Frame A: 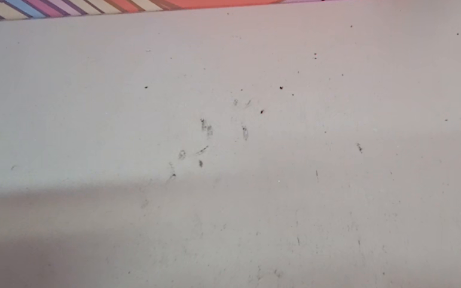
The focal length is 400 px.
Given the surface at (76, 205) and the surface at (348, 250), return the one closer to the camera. surface at (348, 250)
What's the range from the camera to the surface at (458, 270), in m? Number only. 0.173
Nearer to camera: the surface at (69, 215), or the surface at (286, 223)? surface at (286, 223)
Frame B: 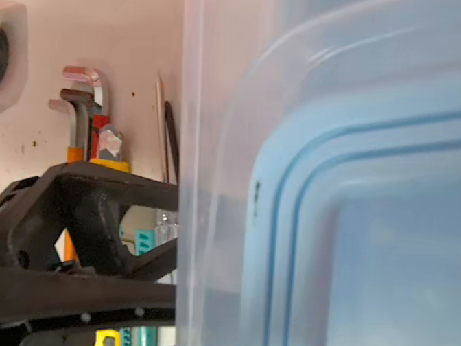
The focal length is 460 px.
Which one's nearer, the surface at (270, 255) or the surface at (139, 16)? surface at (270, 255)
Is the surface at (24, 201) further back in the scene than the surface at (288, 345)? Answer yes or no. Yes.
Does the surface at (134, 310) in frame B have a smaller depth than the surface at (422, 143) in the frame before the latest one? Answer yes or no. Yes.
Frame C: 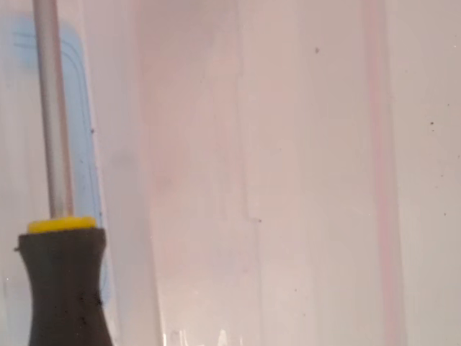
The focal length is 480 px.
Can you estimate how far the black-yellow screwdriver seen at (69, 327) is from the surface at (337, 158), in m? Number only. 0.245
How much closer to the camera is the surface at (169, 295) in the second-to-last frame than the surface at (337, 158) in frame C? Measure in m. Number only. 0.173
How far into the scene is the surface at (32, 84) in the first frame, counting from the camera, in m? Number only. 0.343
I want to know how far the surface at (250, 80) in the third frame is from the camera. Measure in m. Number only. 0.279
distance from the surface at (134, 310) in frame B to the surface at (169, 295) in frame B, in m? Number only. 0.011
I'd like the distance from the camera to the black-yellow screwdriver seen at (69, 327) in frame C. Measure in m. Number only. 0.083
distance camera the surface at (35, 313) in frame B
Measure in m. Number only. 0.125
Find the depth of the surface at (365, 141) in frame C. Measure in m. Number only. 0.325
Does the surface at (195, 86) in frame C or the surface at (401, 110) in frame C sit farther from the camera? surface at (401, 110) in frame C
